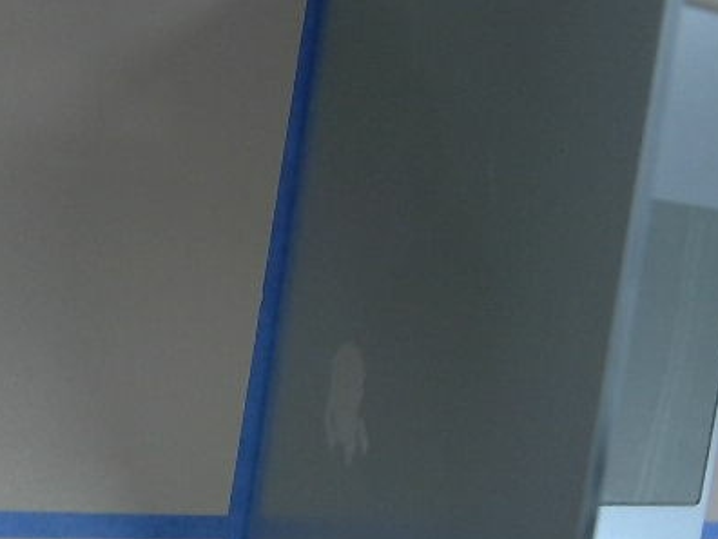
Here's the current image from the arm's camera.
the point at (9, 176) depth (from camera) (cm) ... 28
range the point at (650, 229) to the point at (396, 501) (cm) ... 21
the point at (396, 501) camera distance (cm) ... 19
Euclidean the point at (9, 176)–the point at (84, 64) (cm) ... 5
the point at (48, 525) camera distance (cm) ... 30
viewer distance to the point at (84, 64) (cm) ... 28
closer one (the point at (229, 106), the point at (650, 229)) ... point at (229, 106)
the point at (111, 156) depth (from camera) (cm) ... 29
